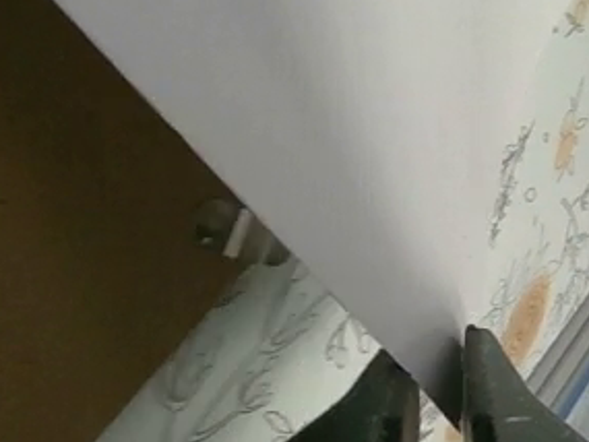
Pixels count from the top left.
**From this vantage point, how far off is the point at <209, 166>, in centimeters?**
Approximately 11.3 cm.

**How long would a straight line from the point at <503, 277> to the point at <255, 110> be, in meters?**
Approximately 0.152 m.

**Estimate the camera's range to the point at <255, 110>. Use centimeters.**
Approximately 10.5 cm.

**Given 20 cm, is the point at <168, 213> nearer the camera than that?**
Yes.

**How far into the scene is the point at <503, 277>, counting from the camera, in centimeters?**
Approximately 23.8 cm.

